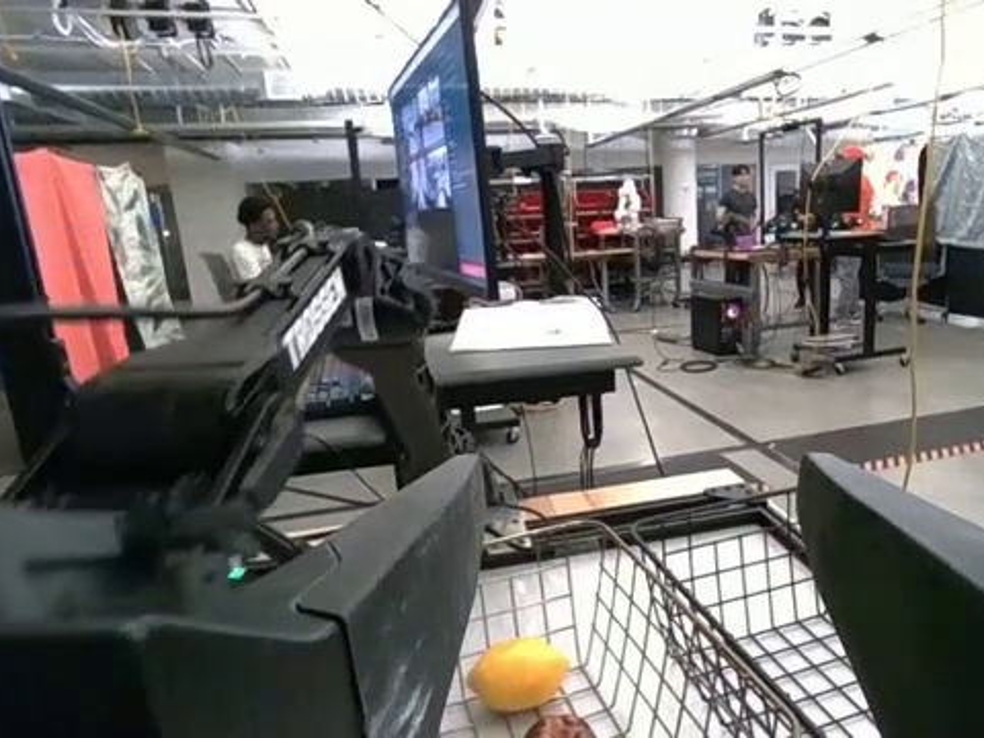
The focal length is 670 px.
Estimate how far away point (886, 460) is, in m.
3.270
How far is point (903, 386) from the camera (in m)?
4.455
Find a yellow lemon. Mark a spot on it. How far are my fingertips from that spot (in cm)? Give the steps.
Where the fingertips would meet: pixel (647, 486), depth ≈ 10.9 cm
Yellow lemon: pixel (519, 673), depth ≈ 51.3 cm
Forward = object depth − fingertip depth = 51.3 − 10.9 = 40.4 cm
Right of the fingertips ≈ -6.0 cm
Down from the fingertips ≈ 21.4 cm
Total distance = √(forward² + right² + down²) = √(40.4² + (-6.0)² + 21.4²) = 46.1 cm
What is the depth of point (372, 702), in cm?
6.5
